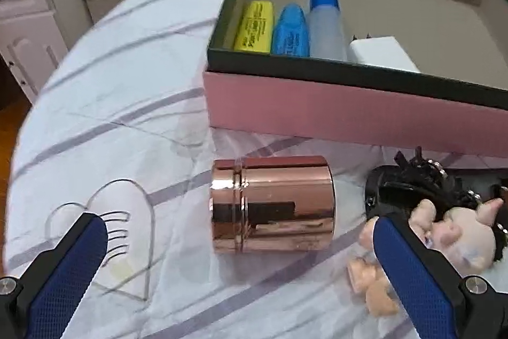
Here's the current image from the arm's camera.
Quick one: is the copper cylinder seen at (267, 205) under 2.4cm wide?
No.

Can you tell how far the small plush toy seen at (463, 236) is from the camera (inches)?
4.5in.

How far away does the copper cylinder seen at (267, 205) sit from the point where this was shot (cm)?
13.0cm.

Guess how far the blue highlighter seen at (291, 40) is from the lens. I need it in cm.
22.6cm.

